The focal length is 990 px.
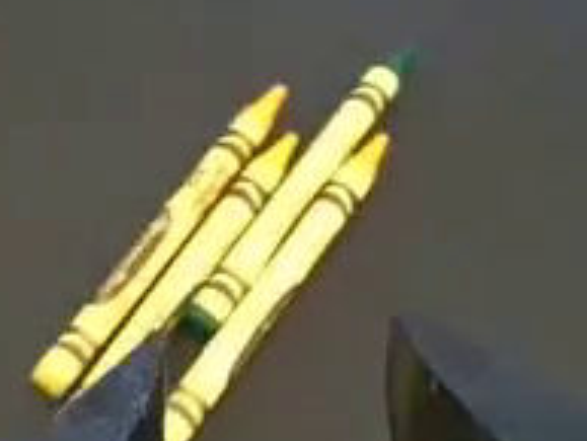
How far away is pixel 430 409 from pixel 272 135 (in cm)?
15.2

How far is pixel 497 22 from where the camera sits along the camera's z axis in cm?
26.0

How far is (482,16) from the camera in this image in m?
0.26

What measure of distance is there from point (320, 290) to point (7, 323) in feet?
0.23

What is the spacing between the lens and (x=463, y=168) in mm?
242

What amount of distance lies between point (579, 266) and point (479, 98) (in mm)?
47

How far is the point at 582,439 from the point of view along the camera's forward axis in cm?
7.7

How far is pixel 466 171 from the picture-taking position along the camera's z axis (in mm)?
243

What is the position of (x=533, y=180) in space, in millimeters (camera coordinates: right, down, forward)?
(56, -10, 244)

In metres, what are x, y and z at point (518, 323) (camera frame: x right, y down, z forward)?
(0.049, 0.023, 0.230)

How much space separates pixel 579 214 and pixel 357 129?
0.06 meters

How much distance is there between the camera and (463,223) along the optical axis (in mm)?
237

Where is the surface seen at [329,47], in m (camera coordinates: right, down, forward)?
(0.008, -0.044, 0.249)

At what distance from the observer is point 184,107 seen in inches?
9.28

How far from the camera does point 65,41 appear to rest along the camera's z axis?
23.7 cm

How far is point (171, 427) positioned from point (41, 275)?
44mm

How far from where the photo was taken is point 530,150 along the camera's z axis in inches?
9.74
